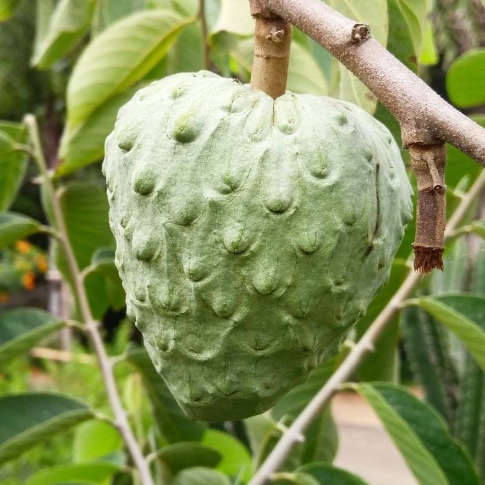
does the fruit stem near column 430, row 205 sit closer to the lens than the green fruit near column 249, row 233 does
yes
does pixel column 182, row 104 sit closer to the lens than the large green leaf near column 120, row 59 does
yes
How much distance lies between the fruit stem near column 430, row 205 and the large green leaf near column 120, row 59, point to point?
24.8cm
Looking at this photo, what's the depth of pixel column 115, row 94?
51.5cm
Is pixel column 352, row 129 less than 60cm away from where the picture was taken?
yes
